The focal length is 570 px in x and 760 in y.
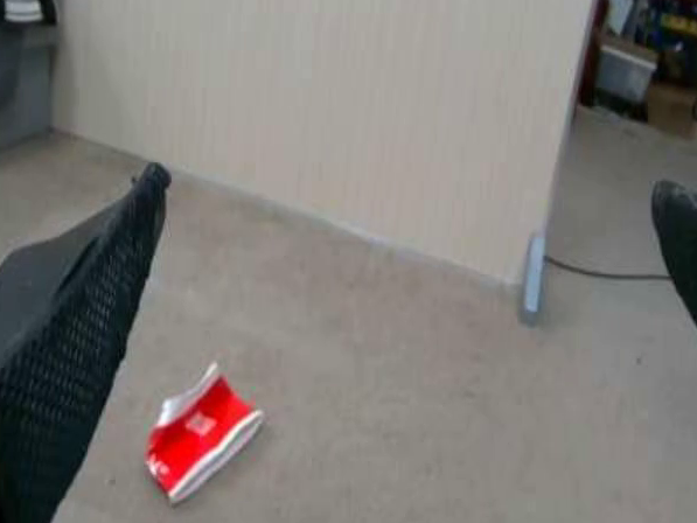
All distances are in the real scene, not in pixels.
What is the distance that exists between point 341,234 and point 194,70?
0.45 meters

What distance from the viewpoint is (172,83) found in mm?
1380

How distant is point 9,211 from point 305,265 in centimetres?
57.4

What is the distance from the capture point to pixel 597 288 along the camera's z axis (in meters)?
1.41

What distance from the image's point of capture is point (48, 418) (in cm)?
8.2

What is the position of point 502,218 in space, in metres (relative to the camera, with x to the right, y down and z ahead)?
(0.352, -0.073, 1.289)

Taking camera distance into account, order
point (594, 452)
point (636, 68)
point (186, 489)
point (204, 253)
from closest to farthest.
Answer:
1. point (186, 489)
2. point (594, 452)
3. point (204, 253)
4. point (636, 68)

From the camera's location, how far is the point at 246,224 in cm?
129.8

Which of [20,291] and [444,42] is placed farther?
[444,42]

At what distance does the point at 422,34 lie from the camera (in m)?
1.23

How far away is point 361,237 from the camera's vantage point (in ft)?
4.49

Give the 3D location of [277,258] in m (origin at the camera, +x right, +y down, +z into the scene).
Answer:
(-0.143, -0.006, 1.197)

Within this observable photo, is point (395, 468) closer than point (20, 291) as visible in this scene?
No

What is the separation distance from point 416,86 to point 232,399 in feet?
2.31

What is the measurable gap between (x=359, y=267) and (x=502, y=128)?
1.275 feet

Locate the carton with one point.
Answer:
(199, 434)

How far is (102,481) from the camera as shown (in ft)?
2.23

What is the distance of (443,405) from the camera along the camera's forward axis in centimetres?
92.4
